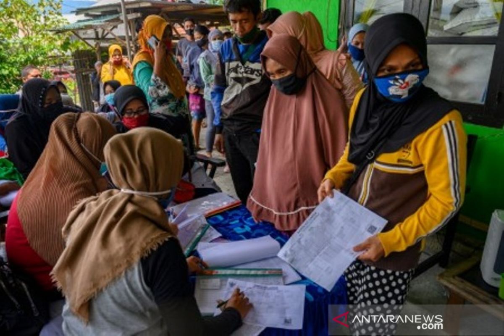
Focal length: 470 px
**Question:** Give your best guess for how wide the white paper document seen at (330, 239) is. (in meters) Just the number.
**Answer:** 0.19

